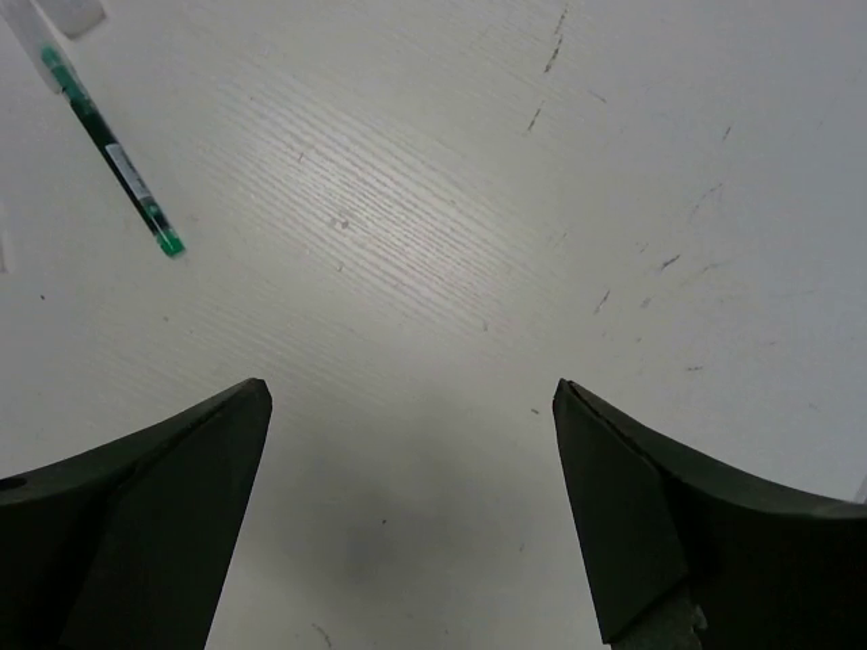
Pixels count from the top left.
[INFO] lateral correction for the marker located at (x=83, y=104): left
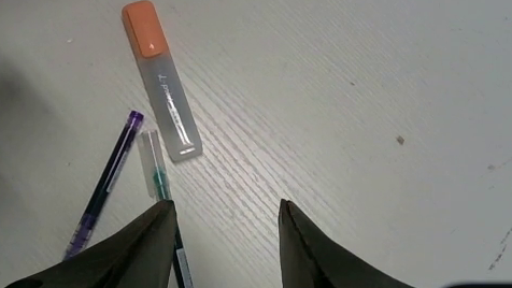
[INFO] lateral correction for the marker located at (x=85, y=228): left
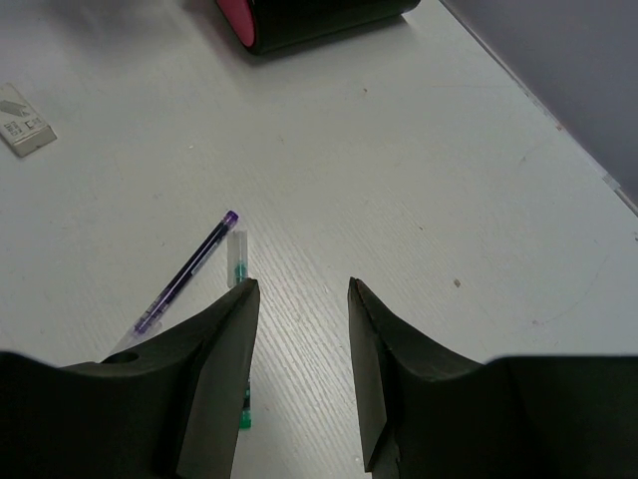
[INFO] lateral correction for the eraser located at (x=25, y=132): left
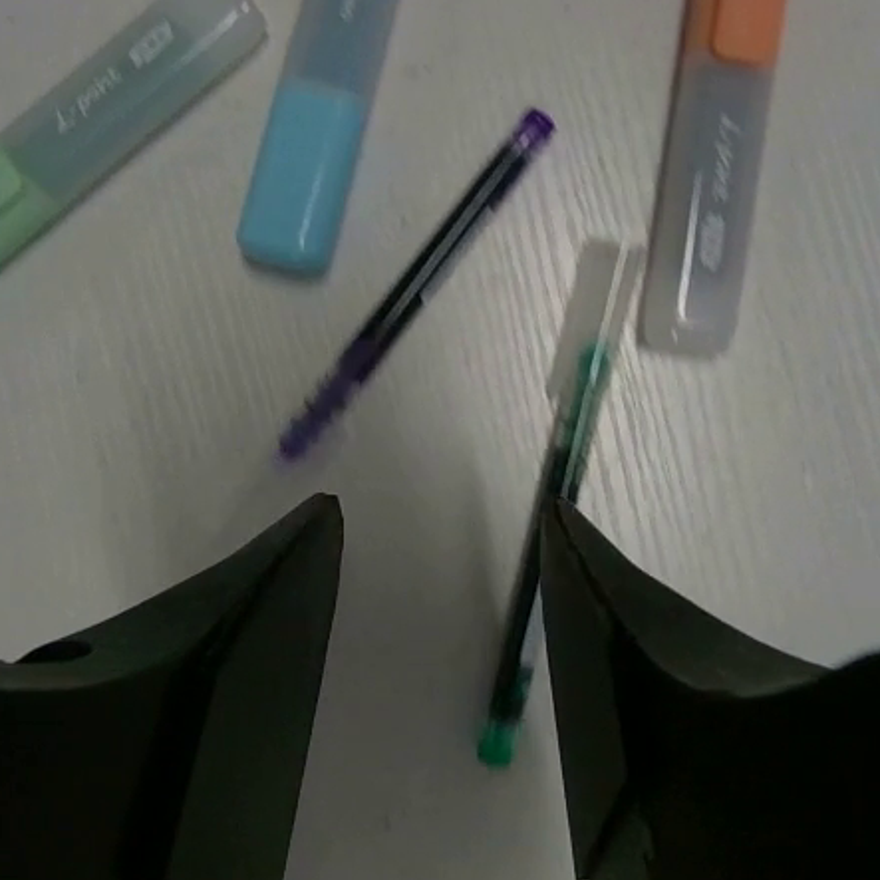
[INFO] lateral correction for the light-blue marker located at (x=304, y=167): left
